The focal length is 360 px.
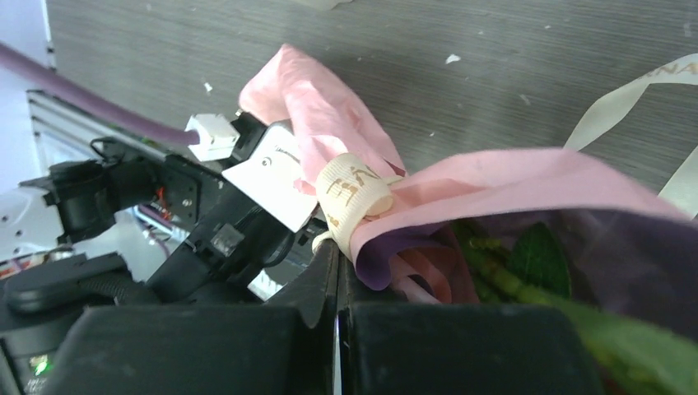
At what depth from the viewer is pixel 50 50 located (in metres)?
0.542

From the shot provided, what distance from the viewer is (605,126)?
25.3cm

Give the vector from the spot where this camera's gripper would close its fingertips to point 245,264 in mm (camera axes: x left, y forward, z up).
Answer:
(66, 99, -26)

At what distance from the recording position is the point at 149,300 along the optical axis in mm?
213

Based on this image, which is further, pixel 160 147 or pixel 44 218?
pixel 160 147

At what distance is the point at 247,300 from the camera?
8.67 inches

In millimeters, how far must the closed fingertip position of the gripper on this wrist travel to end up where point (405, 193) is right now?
45

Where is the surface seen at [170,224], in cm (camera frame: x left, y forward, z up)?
(25.9, 52.8, -3.3)

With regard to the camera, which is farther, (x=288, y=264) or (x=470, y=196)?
(x=288, y=264)

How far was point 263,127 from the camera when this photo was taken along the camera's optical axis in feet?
0.606

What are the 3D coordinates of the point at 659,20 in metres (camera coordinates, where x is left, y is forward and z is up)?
(-0.200, 0.224, 0.115)

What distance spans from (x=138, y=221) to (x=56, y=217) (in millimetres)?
187

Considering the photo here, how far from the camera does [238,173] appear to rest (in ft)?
0.616

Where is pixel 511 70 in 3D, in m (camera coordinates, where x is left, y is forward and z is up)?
(-0.127, 0.269, 0.100)

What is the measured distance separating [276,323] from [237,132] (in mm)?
160

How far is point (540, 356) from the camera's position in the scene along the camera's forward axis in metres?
0.031

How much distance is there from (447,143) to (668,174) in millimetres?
154

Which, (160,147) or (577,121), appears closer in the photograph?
(577,121)

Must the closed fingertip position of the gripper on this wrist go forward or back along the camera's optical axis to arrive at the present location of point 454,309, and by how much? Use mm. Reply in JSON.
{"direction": "back", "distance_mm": 116}

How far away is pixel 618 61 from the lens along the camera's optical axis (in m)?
0.239

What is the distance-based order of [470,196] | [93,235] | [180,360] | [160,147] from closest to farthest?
[180,360] → [470,196] → [93,235] → [160,147]

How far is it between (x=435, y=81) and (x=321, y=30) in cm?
11.8

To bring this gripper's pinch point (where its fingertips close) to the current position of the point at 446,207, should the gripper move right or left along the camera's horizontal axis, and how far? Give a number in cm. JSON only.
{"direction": "right", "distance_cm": 3.5}

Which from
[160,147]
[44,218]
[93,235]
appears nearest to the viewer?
[44,218]

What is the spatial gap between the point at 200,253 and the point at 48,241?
253 millimetres

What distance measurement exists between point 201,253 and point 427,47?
23.7 centimetres

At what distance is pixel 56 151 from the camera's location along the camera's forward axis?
614 millimetres
